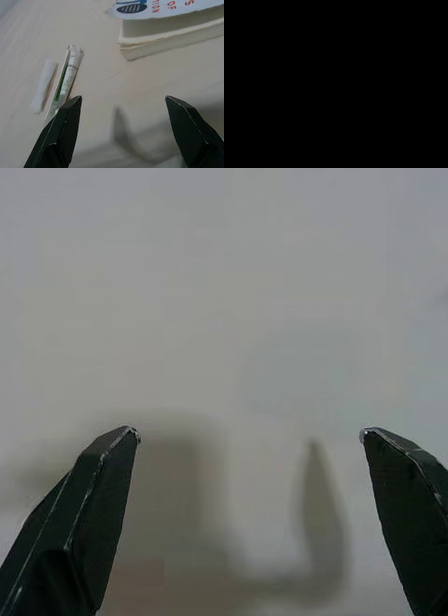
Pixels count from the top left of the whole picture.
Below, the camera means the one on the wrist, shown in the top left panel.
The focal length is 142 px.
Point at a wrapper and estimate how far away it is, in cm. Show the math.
Position in the image: (43, 85)
Edge pixels: (34, 113), (52, 60)
Span in pixels = sqrt((52 - 34)^2 + (113 - 60)^2) = 56 px
True span: about 10.9 cm
Depth = focal length * true span / span in pixels = 142 * 10.9 / 56 = 27.6 cm
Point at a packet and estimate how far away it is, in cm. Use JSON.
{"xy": [66, 81], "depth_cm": 23.8}
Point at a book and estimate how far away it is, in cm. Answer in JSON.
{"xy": [168, 31], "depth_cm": 15.3}
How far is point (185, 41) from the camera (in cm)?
15.3
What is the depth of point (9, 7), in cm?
84.3
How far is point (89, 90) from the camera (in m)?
0.207
